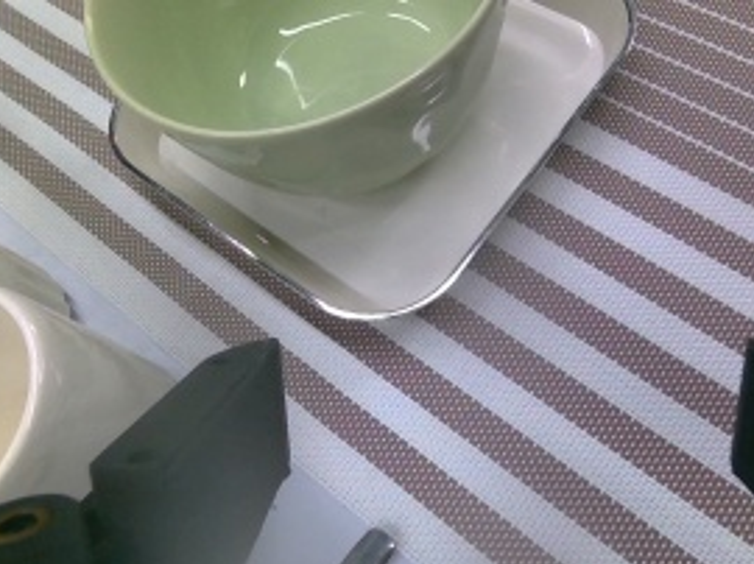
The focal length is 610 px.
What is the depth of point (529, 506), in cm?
17.3
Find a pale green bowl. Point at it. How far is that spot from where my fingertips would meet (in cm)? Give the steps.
Where the fingertips would meet: pixel (504, 368), depth ≈ 11.2 cm
Pale green bowl: pixel (316, 90), depth ≈ 22.1 cm
Forward = object depth − fingertip depth = 22.1 − 11.2 = 10.9 cm
Right of the fingertips ≈ -6.0 cm
Down from the fingertips ≈ -9.5 cm
Total distance = √(forward² + right² + down²) = √(10.9² + (-6.0)² + (-9.5)²) = 15.7 cm
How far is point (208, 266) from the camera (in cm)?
21.5
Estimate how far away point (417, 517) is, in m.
0.18
